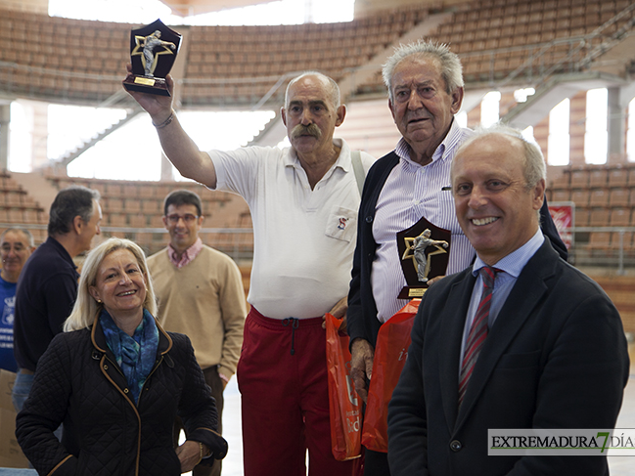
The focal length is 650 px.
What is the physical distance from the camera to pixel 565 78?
38.5 feet

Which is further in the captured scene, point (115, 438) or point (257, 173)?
point (257, 173)

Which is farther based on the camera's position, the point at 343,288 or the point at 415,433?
the point at 343,288

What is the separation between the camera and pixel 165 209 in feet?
11.6

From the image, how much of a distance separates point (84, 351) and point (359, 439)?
0.93 m

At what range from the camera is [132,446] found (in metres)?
2.00

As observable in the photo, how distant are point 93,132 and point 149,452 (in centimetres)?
1369

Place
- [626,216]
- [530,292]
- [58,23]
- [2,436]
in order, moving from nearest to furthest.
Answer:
[530,292]
[2,436]
[626,216]
[58,23]

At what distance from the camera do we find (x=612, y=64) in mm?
11797

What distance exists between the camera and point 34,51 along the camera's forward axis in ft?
49.4

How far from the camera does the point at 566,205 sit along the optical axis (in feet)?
24.4

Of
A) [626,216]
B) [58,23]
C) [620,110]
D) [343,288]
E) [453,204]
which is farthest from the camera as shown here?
[58,23]

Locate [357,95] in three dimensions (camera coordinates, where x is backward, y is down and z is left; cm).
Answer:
(-1410, -309, -87)

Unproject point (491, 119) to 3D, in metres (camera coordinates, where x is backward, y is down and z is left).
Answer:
(-16.14, -2.92, -4.30)

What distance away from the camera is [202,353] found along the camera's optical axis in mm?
3272

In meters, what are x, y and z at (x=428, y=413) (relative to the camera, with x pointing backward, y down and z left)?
(-1.51, 0.41, -0.26)

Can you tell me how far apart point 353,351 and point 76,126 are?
14.8 m

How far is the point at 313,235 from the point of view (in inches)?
89.0

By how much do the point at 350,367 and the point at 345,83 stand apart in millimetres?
12918

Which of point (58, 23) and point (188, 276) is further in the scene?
point (58, 23)

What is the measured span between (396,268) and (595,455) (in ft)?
2.72

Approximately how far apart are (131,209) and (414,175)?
10711mm

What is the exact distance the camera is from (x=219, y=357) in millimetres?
3314
